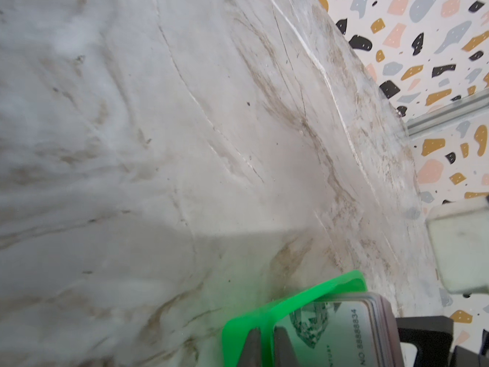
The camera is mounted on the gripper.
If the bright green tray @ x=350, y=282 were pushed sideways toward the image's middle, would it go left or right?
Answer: Left.
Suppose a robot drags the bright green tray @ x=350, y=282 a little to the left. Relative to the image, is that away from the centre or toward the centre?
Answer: Toward the centre.
